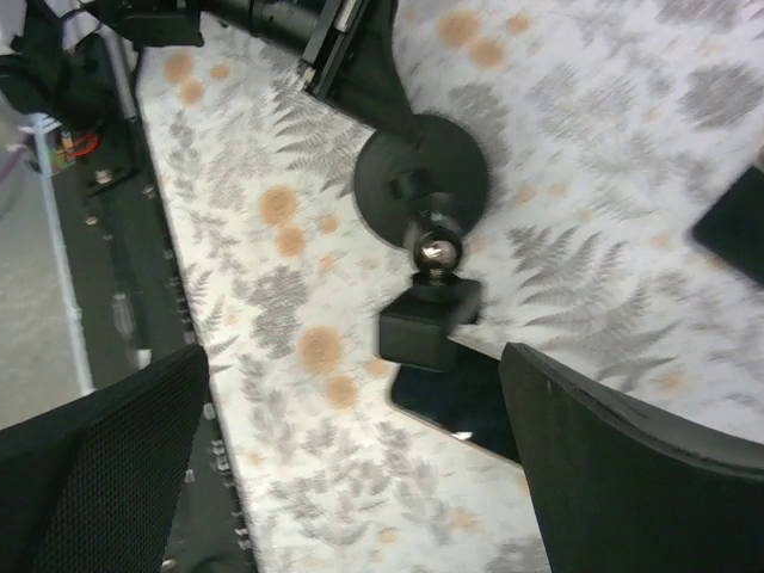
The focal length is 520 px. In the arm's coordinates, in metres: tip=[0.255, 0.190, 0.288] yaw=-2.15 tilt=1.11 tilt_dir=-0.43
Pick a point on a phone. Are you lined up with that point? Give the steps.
Phone: at (453, 399)
Going straight down, the gripper lands at: (456, 387)
Offset right in the image ~ -0.003 m
Offset up in the image ~ -0.009 m
Image right, in the arm's axes = (cos(yaw), sin(yaw)) = (cos(-2.15), sin(-2.15)) = (-0.547, -0.837)
Image up, in the arm's axes = (-sin(yaw), cos(yaw)) = (0.837, -0.547)
Move = offset right * image right + offset up * image up = -0.003 * (-0.547, -0.837) + (-0.009) * (0.837, -0.547) = (-0.006, 0.007) m
New position = tip + move = (0.255, 0.190) + (-0.006, 0.007) = (0.249, 0.197) m
Distance to move = sqrt((-0.006)**2 + 0.007**2) = 0.009 m
Lined up (within 0.02 m)? 0.009 < 0.02, so yes
